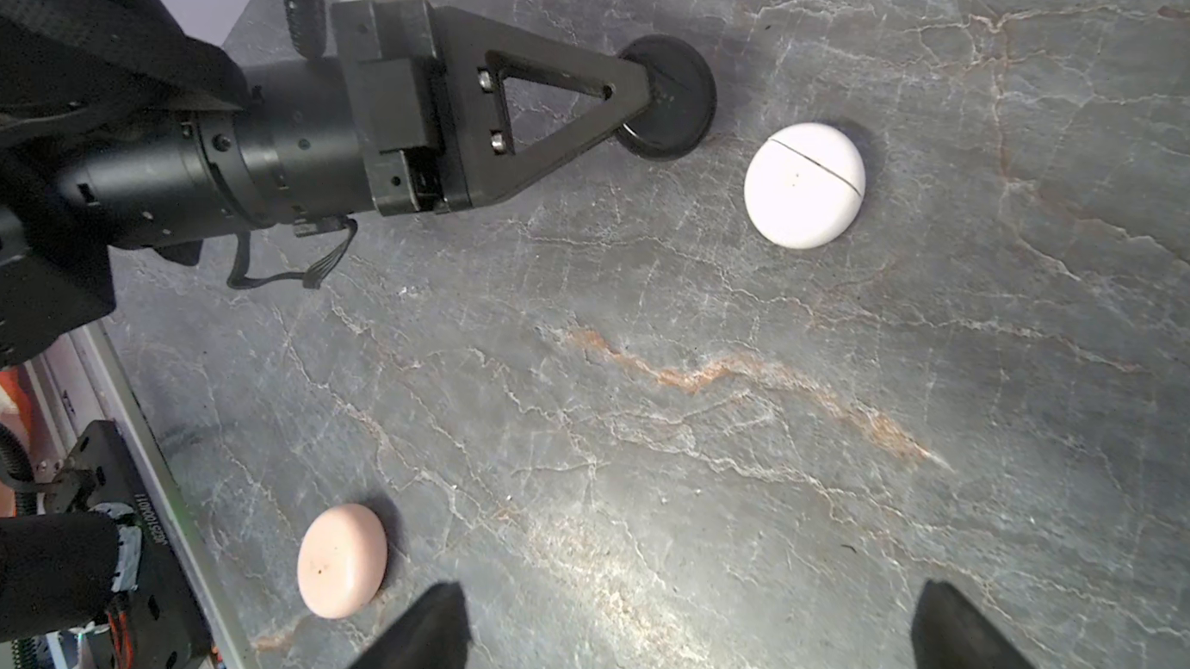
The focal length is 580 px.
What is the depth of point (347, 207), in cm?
20.2
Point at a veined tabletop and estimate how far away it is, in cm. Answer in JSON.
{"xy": [1103, 416], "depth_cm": 19.6}
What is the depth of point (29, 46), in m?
0.144
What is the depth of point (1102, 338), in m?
0.201
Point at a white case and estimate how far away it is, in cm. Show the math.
Position in the image: (803, 186)
Opposite edges: (762, 143), (846, 227)
Size in the image = √((846 - 762)² + (227 - 143)²) = 119 px
Actual size ≈ 4.9 cm
Distance from the camera = focal length · actual size / size in the image = 580 · 4.9 / 119 = 23.9 cm
